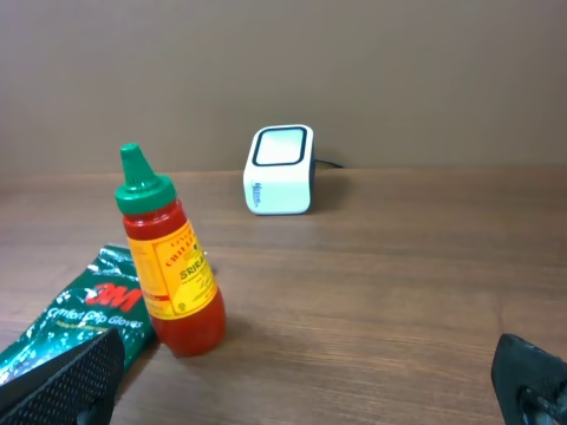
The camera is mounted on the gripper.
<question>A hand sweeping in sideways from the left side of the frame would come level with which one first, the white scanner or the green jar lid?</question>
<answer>the green jar lid</answer>
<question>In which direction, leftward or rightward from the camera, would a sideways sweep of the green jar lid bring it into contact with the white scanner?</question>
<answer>rightward</answer>
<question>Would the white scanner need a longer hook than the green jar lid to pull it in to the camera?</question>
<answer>yes</answer>
